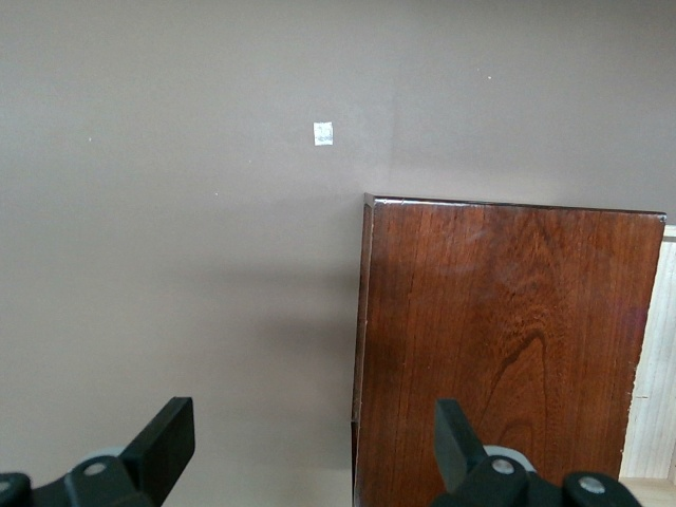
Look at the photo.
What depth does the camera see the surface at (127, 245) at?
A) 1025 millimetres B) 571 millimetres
B
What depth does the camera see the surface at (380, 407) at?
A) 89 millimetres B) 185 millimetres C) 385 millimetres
C
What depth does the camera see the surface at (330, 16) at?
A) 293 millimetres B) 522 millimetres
B
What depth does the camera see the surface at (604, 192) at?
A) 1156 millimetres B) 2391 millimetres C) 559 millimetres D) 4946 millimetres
C
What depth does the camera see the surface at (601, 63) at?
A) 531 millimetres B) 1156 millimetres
A
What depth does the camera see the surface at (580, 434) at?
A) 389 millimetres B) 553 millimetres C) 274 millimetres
A
